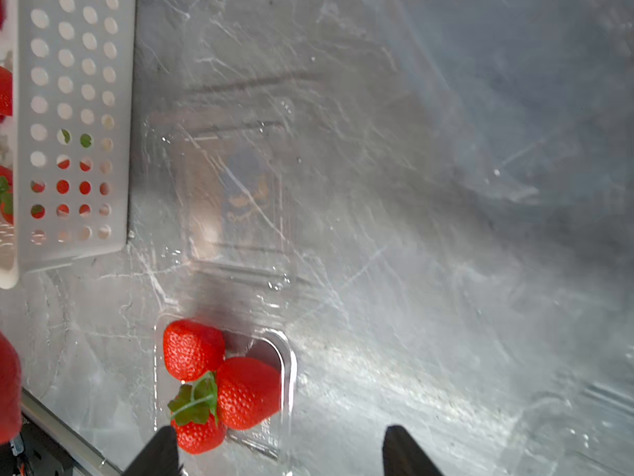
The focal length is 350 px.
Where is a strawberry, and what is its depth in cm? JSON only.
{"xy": [193, 342], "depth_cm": 20.8}
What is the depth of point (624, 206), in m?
0.137
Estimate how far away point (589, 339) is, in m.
0.146
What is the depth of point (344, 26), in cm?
18.4
